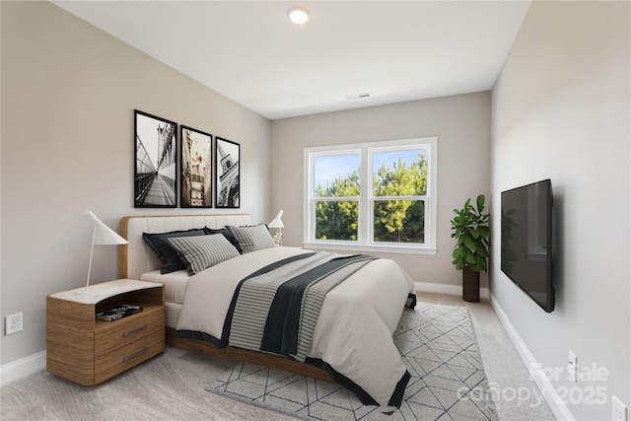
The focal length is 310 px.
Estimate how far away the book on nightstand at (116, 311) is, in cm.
229.3
